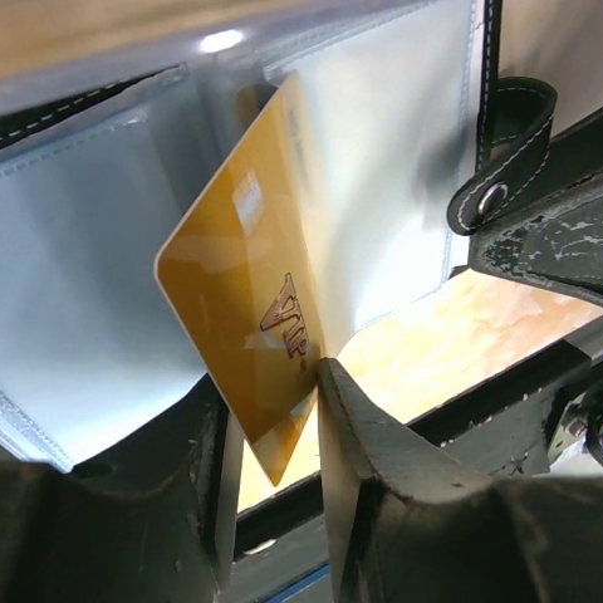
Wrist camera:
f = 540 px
Is the gap between the fingertips and the yellow card at pixel (234, 260) smaller than 20 mm?

Nope

